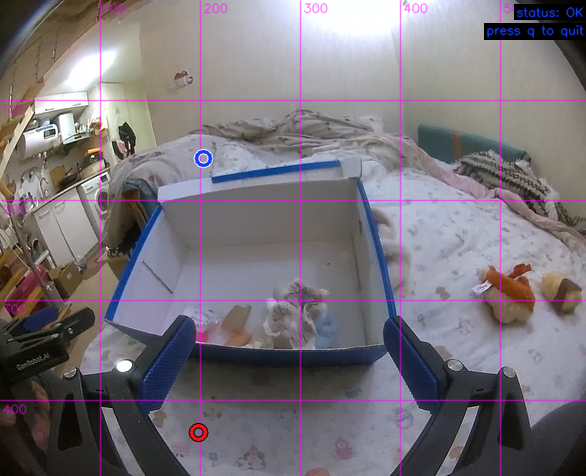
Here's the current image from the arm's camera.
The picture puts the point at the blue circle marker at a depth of 97.0 cm.
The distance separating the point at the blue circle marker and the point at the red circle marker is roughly 108.5 cm.
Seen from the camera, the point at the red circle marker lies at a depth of 18.6 cm.
